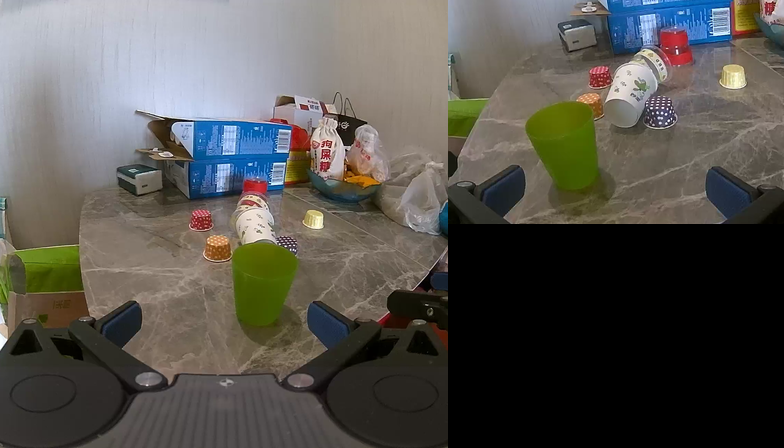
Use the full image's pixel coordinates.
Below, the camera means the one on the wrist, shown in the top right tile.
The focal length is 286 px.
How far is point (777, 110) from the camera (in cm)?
37.8
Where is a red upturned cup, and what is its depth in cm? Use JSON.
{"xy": [675, 47], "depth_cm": 56.1}
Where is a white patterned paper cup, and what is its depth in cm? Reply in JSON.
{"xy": [630, 95], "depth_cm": 38.6}
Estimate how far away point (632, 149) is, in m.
0.362
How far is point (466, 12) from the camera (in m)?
0.839
